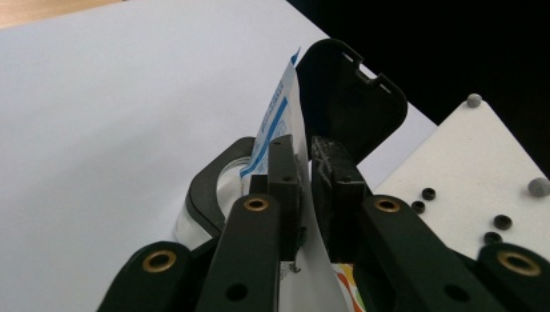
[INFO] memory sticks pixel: memory sticks not visible
